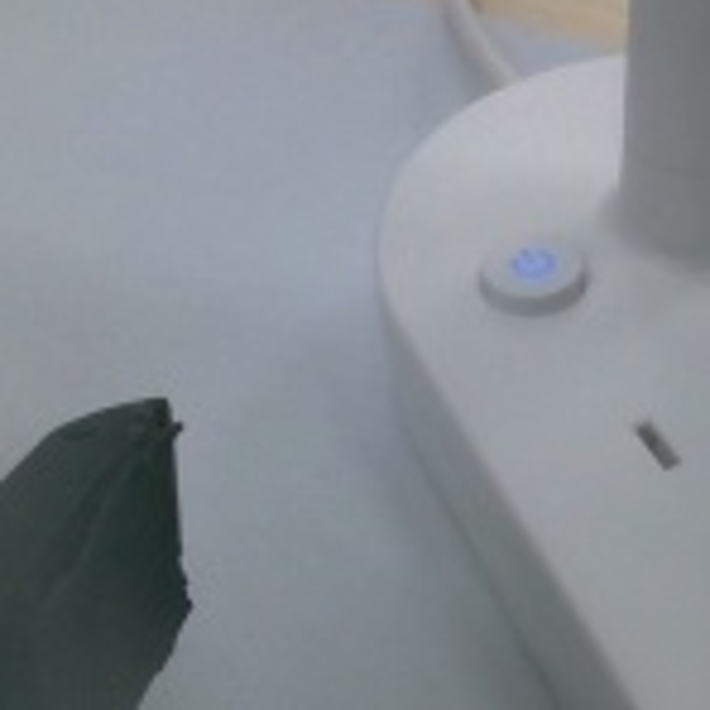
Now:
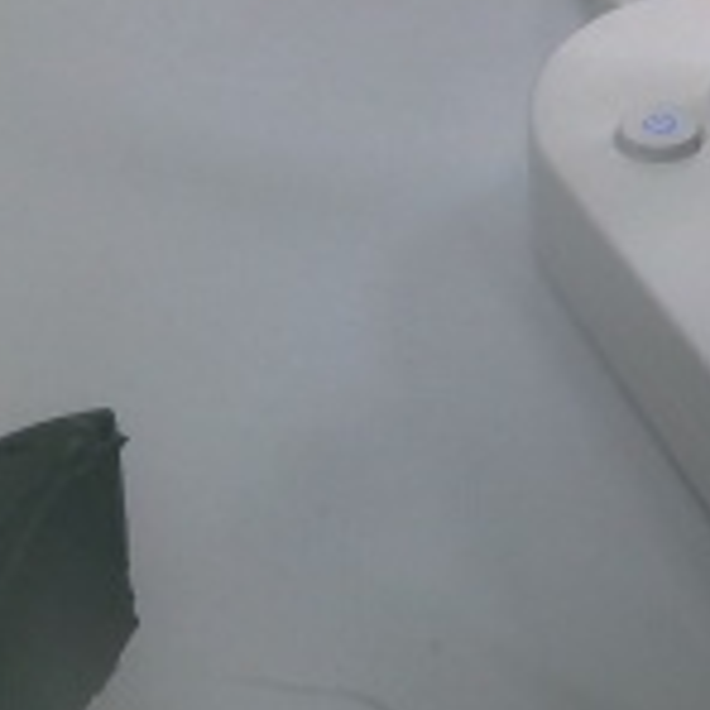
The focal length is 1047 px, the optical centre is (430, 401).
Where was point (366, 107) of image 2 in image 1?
[208, 206]
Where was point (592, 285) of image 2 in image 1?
[455, 474]
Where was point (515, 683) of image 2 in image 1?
out of view
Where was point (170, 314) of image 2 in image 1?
out of view
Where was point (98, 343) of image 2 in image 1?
out of view
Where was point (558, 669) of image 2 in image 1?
out of view
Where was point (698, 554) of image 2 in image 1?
out of view
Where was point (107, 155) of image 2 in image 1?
out of view
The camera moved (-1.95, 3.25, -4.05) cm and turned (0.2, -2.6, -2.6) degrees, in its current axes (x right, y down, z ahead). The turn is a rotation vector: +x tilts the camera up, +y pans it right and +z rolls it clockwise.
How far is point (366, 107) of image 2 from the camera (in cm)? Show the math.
Match in image 1: (208, 206)
Lens distortion: small
Corrected for the turn = (208, 206) rotated by (-0.2, 2.6, 2.6) degrees = (266, 203)
Disparity in x = 266 - 366 = -100 px
Pixels from centre = 266 - 430 = -164 px
Depth = (focal length · move right - pixels from centre · move ahead) / disparity = (1047 · (-1.95) - (-164) · (-4.05)) / (-100) = (-2041.65 - 664.2) / (-100) = -2705.85 / (-100) = 27.1 cm
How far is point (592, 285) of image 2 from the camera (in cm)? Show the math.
Match in image 1: (455, 474)
Lens distortion: small
Corrected for the turn = (455, 474) rotated by (-0.2, 2.6, 2.6) degrees = (499, 480)
Disparity in y = 480 - 285 = 195 px
Pixels from centre = 480 - 401 = 79 px
Depth = (focal length · move down - pixels from centre · move ahead) / disparity = (1047 · 3.25 - 79 · (-4.05)) / 195 = (3402.75 - (-319.95)) / 195 = 3722.7 / 195 = 19.1 cm
